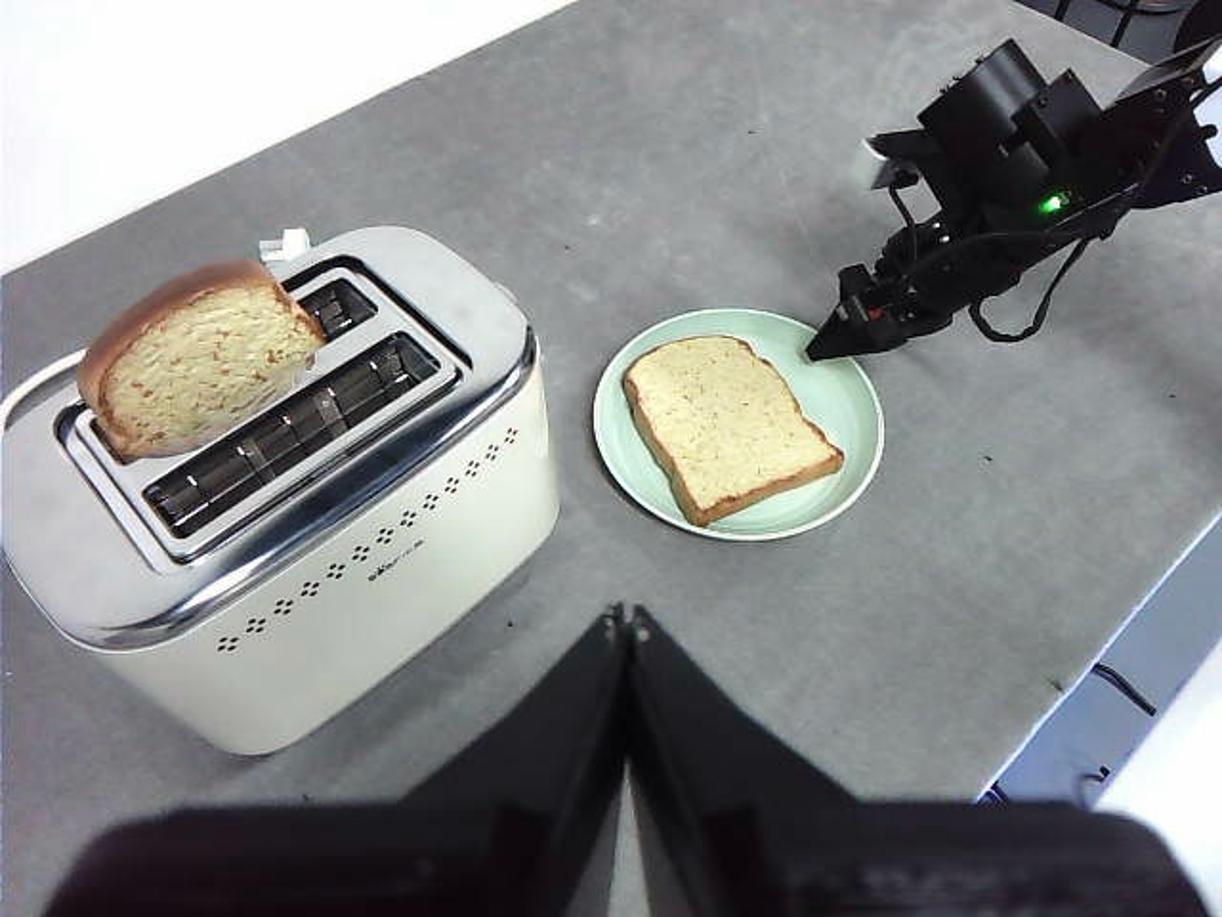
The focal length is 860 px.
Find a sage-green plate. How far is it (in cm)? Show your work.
Location: (833, 392)
Opposite edges: (594, 425), (883, 425)
Size in the image = 883 - 594 = 289 px
Real size ≈ 20.5 cm
Distance = focal length × real size / size in the image = 860 × 20.5 / 289 = 61.0 cm
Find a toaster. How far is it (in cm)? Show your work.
Location: (256, 574)
Opposite edges: (66, 639), (530, 330)
Size in the image = √((530 - 66)² + (639 - 330)²) = 557 px
Real size ≈ 24.3 cm
Distance = focal length × real size / size in the image = 860 × 24.3 / 557 = 37.5 cm
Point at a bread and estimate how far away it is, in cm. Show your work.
Location: (718, 419)
Opposite edges: (657, 458), (786, 387)
Size in the image = √((786 - 657)² + (458 - 387)²) = 147 px
Real size ≈ 10.8 cm
Distance = focal length × real size / size in the image = 860 × 10.8 / 147 = 63.2 cm
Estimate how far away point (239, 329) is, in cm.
40.9
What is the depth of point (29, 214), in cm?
70.7
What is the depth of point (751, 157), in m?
0.81
